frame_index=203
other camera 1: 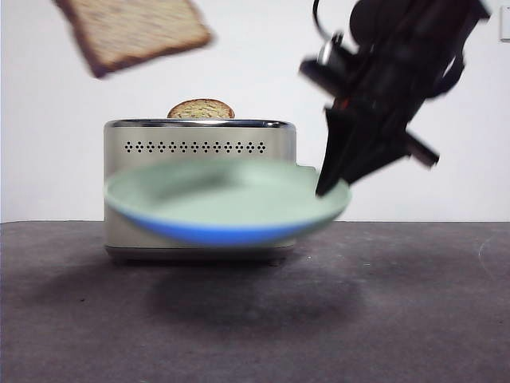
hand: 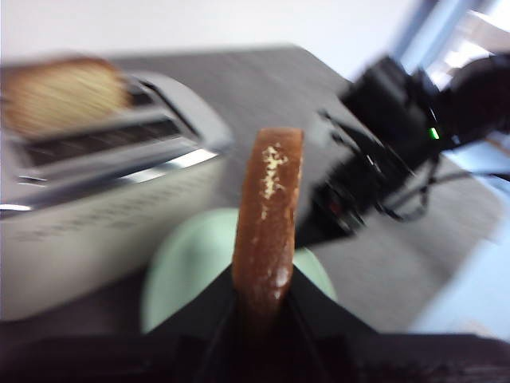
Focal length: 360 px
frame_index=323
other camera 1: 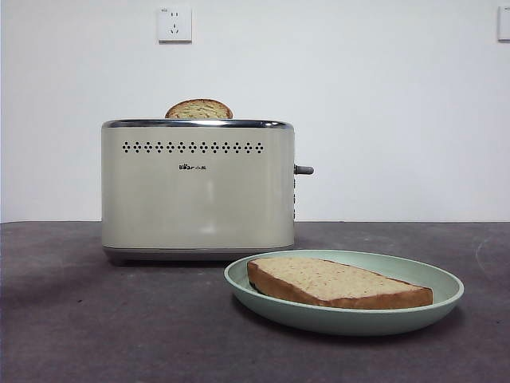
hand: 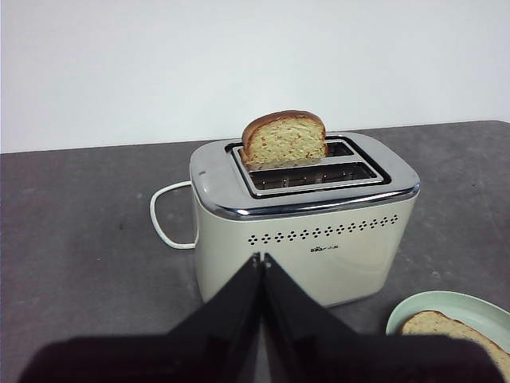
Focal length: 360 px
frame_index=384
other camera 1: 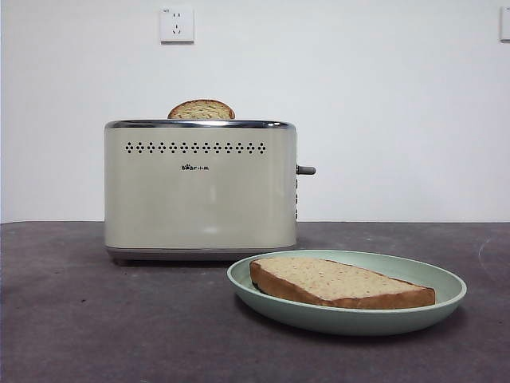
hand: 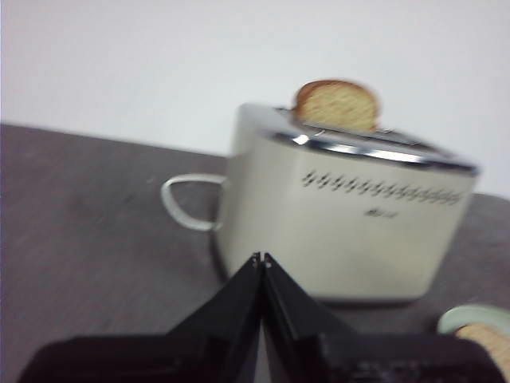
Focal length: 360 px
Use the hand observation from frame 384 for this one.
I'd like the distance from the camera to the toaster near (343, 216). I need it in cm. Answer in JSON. {"estimate_cm": 33.1}
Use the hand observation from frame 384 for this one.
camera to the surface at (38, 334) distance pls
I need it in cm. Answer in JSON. {"estimate_cm": 28.4}
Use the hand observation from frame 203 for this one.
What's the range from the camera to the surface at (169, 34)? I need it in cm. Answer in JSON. {"estimate_cm": 85.6}
